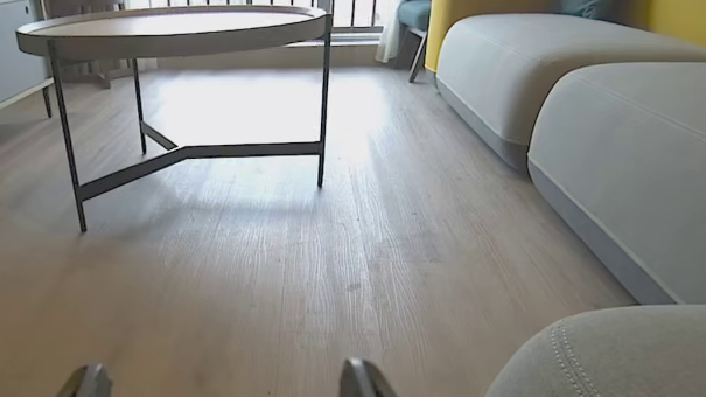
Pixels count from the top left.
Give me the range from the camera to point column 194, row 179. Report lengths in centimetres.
~170.1 cm.

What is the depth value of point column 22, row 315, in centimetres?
~99.0 cm.

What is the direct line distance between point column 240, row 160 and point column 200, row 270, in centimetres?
~71.0 cm.

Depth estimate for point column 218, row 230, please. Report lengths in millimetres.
~1378 mm.

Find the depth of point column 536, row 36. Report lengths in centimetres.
~189.0 cm.

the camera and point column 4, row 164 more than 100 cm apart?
Yes.

